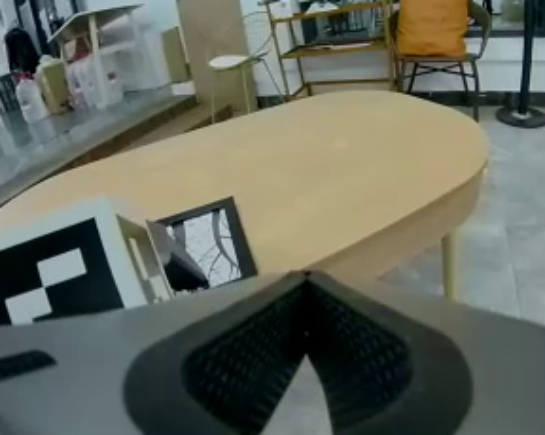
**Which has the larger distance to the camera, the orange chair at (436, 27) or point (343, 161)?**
orange chair at (436, 27)

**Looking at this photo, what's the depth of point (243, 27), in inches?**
68.8

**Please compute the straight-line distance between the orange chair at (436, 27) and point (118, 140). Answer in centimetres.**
203.0

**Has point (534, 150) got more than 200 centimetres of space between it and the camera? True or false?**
False

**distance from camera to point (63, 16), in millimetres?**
3052

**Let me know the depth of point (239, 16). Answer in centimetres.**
170.1

